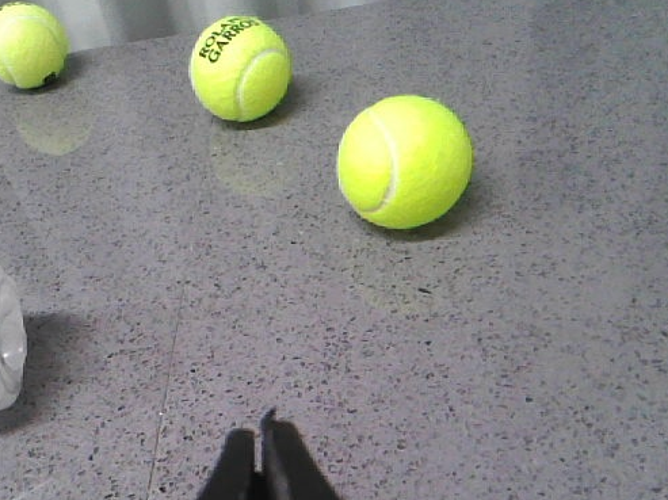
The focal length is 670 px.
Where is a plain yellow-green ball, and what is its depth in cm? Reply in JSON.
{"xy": [407, 156], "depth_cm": 31.7}
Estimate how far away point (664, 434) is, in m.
0.251
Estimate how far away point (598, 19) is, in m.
0.490
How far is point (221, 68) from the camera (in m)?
0.427
